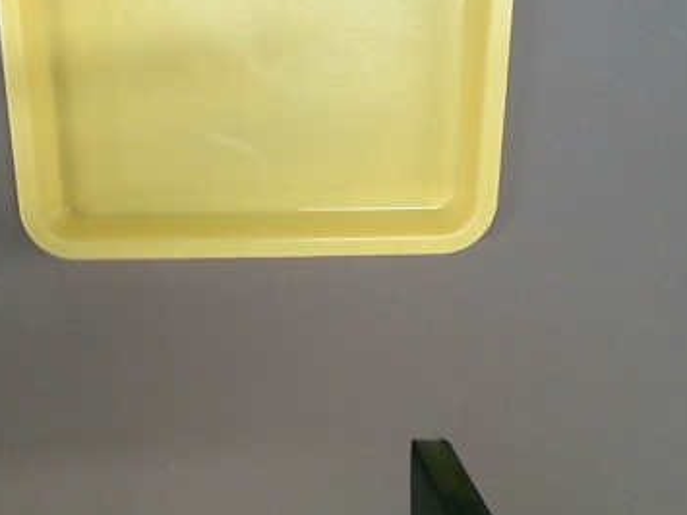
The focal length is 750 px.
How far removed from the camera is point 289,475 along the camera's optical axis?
0.63m

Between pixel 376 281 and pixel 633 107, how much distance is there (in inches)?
8.56

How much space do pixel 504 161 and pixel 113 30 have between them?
0.947 ft

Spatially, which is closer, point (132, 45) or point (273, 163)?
point (132, 45)

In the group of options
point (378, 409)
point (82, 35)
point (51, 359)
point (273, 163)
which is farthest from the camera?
point (378, 409)

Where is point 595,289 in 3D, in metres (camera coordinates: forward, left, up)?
(0.593, -0.185, -0.022)

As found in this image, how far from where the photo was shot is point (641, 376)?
2.053ft

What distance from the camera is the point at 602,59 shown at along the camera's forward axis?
527 millimetres

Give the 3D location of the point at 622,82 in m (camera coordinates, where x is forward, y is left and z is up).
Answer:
(0.534, -0.190, 0.122)

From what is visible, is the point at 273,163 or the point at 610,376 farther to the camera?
the point at 610,376

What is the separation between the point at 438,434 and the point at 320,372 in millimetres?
110

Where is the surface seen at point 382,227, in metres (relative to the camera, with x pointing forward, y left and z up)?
(0.540, -0.026, 0.022)

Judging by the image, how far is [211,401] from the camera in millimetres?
596

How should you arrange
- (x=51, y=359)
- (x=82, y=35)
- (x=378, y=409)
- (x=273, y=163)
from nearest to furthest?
(x=82, y=35) < (x=273, y=163) < (x=51, y=359) < (x=378, y=409)

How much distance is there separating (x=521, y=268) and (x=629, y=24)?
186mm

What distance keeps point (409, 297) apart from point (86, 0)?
31.6 centimetres

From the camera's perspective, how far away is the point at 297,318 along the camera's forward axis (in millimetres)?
576

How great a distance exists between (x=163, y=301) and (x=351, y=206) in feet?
0.52

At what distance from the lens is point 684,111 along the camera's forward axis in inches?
21.55

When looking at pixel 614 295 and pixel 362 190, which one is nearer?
pixel 362 190

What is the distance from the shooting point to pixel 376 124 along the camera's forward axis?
529mm

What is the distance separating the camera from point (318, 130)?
52.5cm

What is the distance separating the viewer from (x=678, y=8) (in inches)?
20.46
